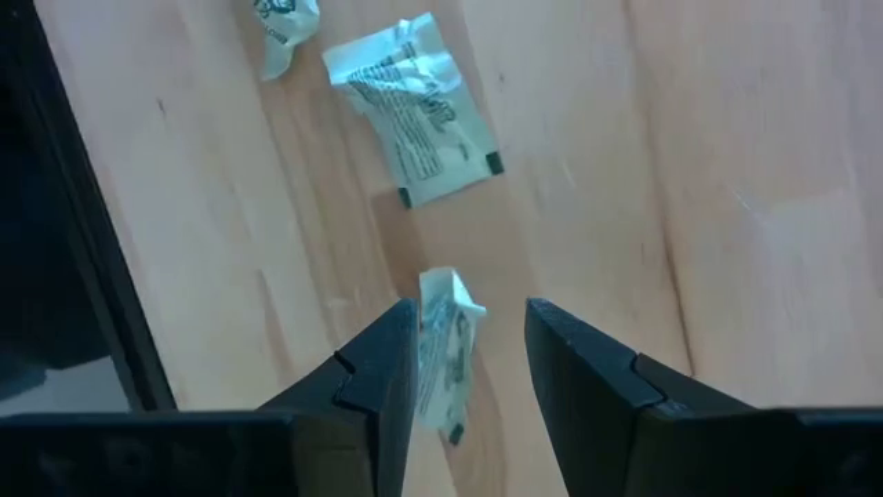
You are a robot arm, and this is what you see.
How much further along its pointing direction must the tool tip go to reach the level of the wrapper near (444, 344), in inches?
1
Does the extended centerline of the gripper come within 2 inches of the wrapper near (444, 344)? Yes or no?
Yes
